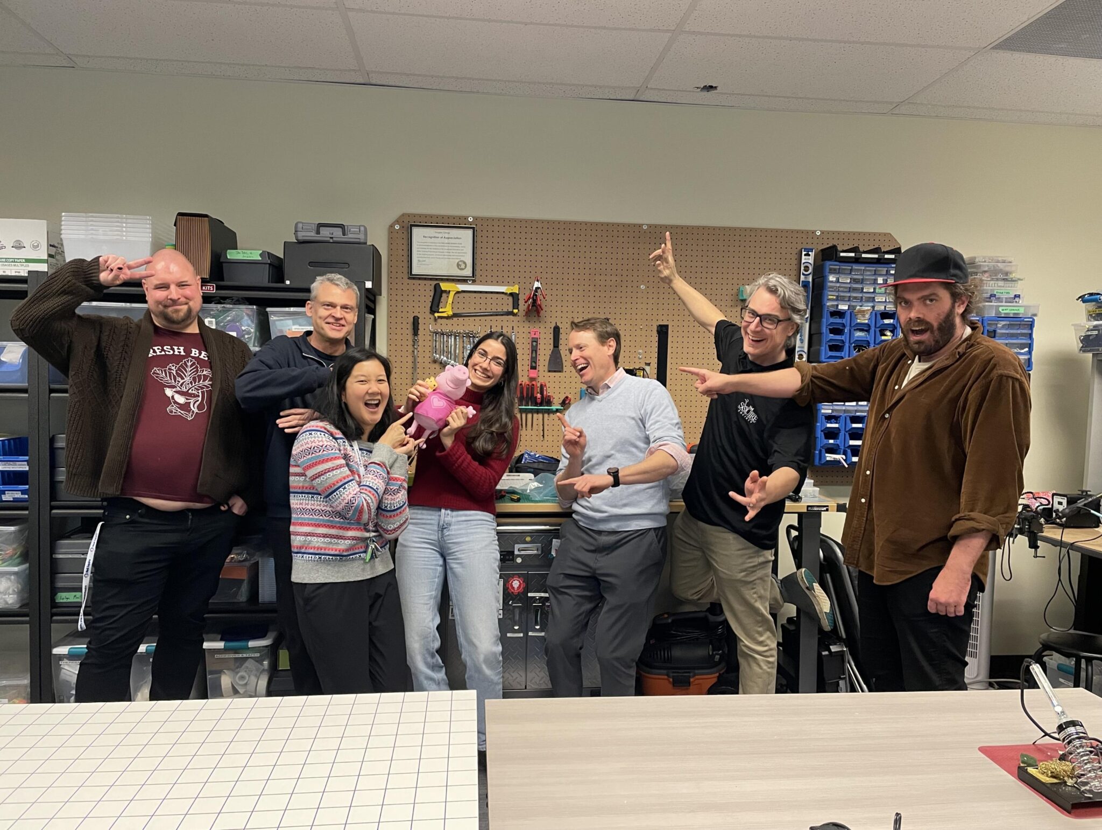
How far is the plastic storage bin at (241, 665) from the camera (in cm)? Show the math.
Edges: (205, 656), (275, 656)
Physical size: about 29.7 cm
Size in pixels = 275 - 205 = 70 px
Focal length: about 700 px
Distance from the camera = focal length * physical size / size in pixels = 700 * 29.7 / 70 = 297.0 cm
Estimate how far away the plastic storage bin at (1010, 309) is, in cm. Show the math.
Edges: (976, 309), (1038, 309)
Physical size: about 32.7 cm
Size in pixels = 1038 - 976 = 62 px
Distance from the camera = focal length * physical size / size in pixels = 700 * 32.7 / 62 = 369.2 cm
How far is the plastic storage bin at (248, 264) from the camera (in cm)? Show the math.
Edges: (222, 266), (282, 266)
Physical size: about 26.8 cm
Size in pixels = 282 - 222 = 60 px
Distance from the camera = focal length * physical size / size in pixels = 700 * 26.8 / 60 = 312.7 cm
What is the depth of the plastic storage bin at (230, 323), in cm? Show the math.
Edges: (204, 304), (267, 339)
Physical size: about 31.0 cm
Size in pixels = sqrt((267 - 204)^2 + (339 - 304)^2) = 72 px
Distance from the camera = focal length * physical size / size in pixels = 700 * 31.0 / 72 = 301.4 cm
